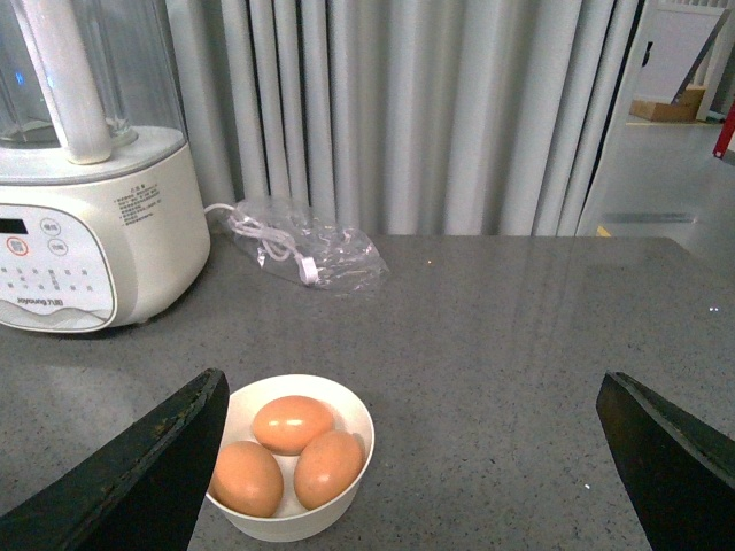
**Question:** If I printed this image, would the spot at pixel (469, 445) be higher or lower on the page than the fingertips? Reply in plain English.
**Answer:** The spot at pixel (469, 445) is lower in the image.

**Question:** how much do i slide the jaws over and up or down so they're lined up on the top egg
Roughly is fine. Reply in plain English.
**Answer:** Pointing the fingers straight at the top egg calls for a shift of 6 cm to the left and 18 cm down.

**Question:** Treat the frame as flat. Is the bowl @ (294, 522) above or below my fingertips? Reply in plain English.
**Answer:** The bowl @ (294, 522) appears below the fingertips in the frame.

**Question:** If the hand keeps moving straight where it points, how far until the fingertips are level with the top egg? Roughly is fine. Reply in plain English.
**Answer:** Along the tool axis, the top egg sits beyond the tool tip by 15 cm.

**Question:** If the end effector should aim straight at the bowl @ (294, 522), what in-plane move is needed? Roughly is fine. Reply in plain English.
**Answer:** The planar move that aligns the end effector with the bowl is 5 cm to the left and 18 cm down.

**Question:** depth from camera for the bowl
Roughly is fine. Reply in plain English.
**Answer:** The camera sees the bowl at a depth of 26 cm.

